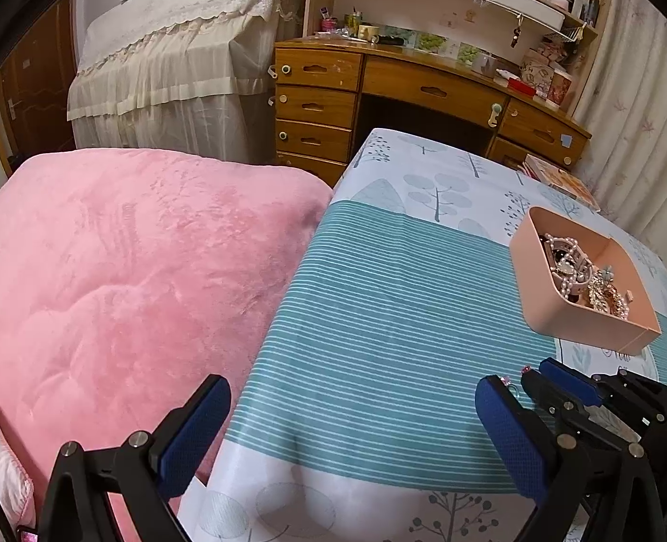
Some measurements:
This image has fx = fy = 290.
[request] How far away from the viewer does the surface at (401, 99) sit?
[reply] approx. 872 millimeters
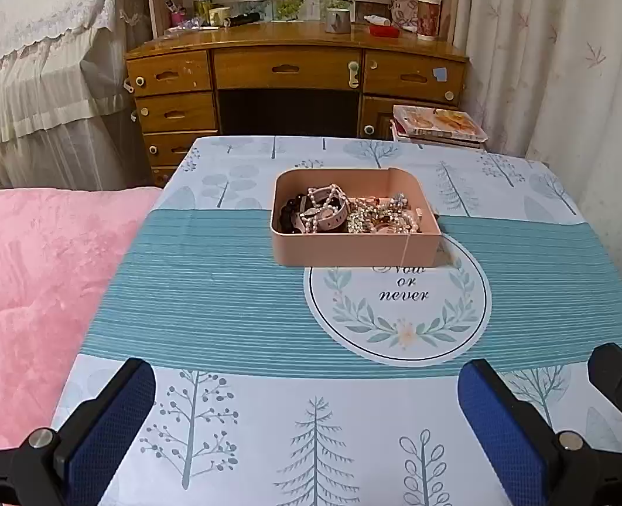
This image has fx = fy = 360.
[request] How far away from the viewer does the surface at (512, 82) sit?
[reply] approx. 824 millimeters
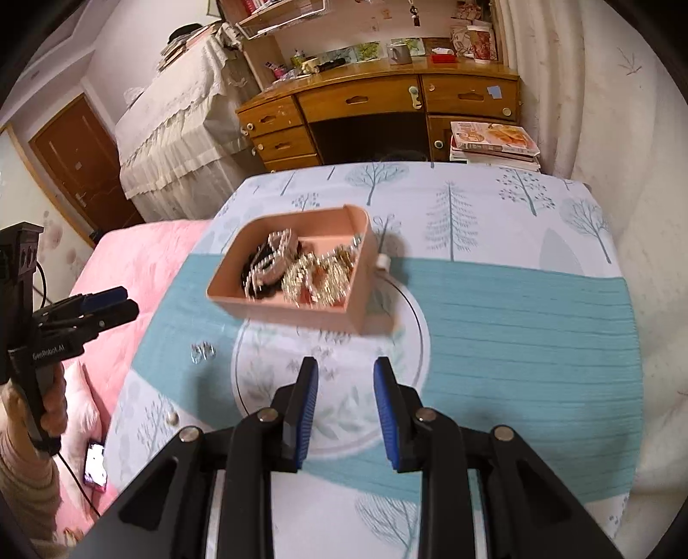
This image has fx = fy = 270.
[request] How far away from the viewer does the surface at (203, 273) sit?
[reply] approx. 374 millimeters
